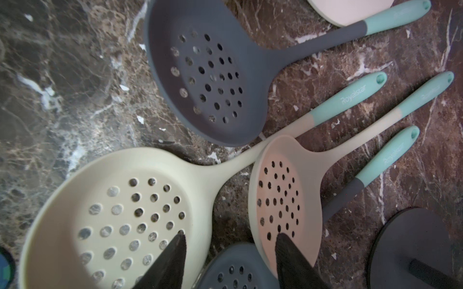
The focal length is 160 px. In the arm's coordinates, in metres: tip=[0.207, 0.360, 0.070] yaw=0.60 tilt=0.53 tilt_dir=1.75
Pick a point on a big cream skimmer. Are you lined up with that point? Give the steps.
Big cream skimmer: at (120, 212)
Going straight down, the gripper lands at: (216, 208)
Offset right in the picture ≈ -0.069 m
Offset up in the picture ≈ 0.011 m (measured parallel to the ground, though from here the point appears below the landing spot)
Picture right, in the arm's axes = (cos(yaw), sin(yaw)) = (cos(0.60), sin(0.60)) = (0.825, 0.565)
Picture up, in the arm's axes = (-sin(yaw), cos(yaw)) = (-0.565, 0.825)
Move = offset right × picture right + offset up × picture up = -0.069 × (0.825, 0.565) + 0.011 × (-0.565, 0.825) = (-0.063, -0.030) m
Target = tip + move = (0.207, 0.360) + (-0.063, -0.030) = (0.144, 0.330) m
Distance to move = √((-0.063)² + (-0.030)²) = 0.070 m
Lined up (within 0.02 m)? 0.070 ≥ 0.02, so no
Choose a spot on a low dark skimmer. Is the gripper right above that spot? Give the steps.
Low dark skimmer: at (233, 272)
Going straight down, the gripper lands at: (216, 208)
Offset right in the picture ≈ 0.014 m
Offset up in the picture ≈ -0.049 m
Picture right, in the arm's axes = (cos(yaw), sin(yaw)) = (cos(0.60), sin(0.60)) = (0.825, 0.565)
Picture up, in the arm's axes = (-sin(yaw), cos(yaw)) = (-0.565, 0.825)
Move = offset right × picture right + offset up × picture up = 0.014 × (0.825, 0.565) + (-0.049) × (-0.565, 0.825) = (0.039, -0.033) m
Target = tip + move = (0.207, 0.360) + (0.039, -0.033) = (0.246, 0.327) m
Distance to move = √(0.039² + (-0.033)²) = 0.051 m
Lined up (within 0.02 m)? 0.051 ≥ 0.02, so no
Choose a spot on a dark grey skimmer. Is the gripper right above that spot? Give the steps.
Dark grey skimmer: at (208, 75)
Going straight down, the gripper lands at: (216, 208)
Offset right in the picture ≈ -0.011 m
Offset up in the picture ≈ 0.102 m
Picture right, in the arm's axes = (cos(yaw), sin(yaw)) = (cos(0.60), sin(0.60)) = (0.825, 0.565)
Picture up, in the arm's axes = (-sin(yaw), cos(yaw)) = (-0.565, 0.825)
Move = offset right × picture right + offset up × picture up = -0.011 × (0.825, 0.565) + 0.102 × (-0.565, 0.825) = (-0.067, 0.078) m
Target = tip + move = (0.207, 0.360) + (-0.067, 0.078) = (0.140, 0.438) m
Distance to move = √((-0.067)² + 0.078²) = 0.103 m
Lined up (within 0.02 m)? 0.103 ≥ 0.02, so no
